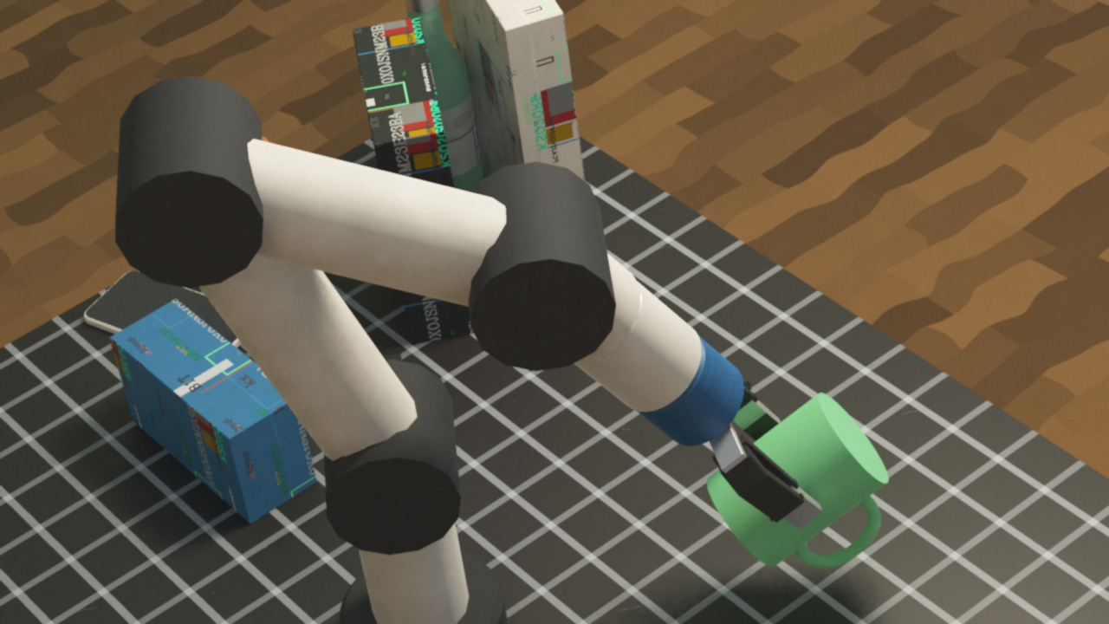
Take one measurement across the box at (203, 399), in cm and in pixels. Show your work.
Real size ~ 20.7 cm
Edge pixels: (123, 329), (304, 488)
Size in the image = sqrt((304 - 123)**2 + (488 - 329)**2) = 241 px
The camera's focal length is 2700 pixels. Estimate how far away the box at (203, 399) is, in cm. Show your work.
Distance from the camera = focal length * real size / size in the image = 2700 * 20.7 / 241 = 231.9 cm
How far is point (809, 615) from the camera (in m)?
2.090
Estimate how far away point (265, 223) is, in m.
1.787
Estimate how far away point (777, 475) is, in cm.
196.5
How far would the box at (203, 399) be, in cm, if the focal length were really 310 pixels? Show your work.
Distance from the camera = focal length * real size / size in the image = 310 * 20.7 / 241 = 26.6 cm
